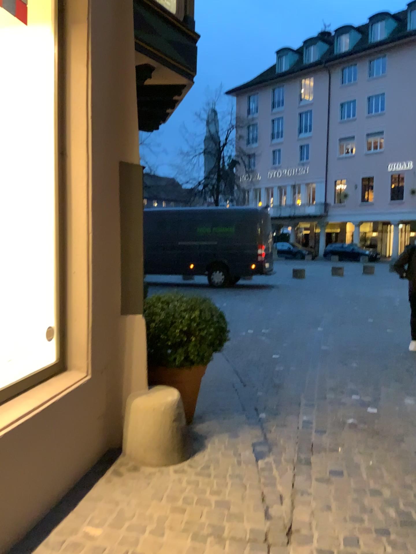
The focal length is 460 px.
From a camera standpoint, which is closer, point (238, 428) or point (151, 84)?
point (238, 428)

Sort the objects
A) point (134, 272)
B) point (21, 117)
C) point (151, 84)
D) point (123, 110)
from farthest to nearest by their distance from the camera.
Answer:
point (151, 84) > point (134, 272) > point (123, 110) > point (21, 117)

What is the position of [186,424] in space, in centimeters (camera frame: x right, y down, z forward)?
(-14, 103, 311)

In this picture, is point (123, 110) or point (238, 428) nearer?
point (123, 110)

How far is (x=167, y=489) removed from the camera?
2.57 metres

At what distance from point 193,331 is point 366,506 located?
1562 millimetres

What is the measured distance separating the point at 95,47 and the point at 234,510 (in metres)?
2.65

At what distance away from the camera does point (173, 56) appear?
439 centimetres

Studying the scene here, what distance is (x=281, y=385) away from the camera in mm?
4562

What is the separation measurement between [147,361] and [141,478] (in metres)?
0.93

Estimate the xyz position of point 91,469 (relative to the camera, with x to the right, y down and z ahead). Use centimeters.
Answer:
(-69, 118, 275)

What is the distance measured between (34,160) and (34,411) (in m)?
1.36

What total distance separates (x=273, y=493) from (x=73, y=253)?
1.75 meters

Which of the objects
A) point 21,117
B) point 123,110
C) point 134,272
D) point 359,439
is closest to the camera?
point 21,117

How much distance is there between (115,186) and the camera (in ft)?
9.48

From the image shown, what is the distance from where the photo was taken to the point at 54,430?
2328mm

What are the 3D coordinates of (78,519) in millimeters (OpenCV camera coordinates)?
(-624, 1203, 2236)

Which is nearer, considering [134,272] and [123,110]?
[123,110]

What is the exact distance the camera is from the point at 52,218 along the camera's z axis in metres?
2.59

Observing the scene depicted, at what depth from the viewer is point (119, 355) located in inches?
118

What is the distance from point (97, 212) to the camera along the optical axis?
2.74 m

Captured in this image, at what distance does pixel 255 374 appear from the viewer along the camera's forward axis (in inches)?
193

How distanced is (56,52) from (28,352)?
5.54 feet
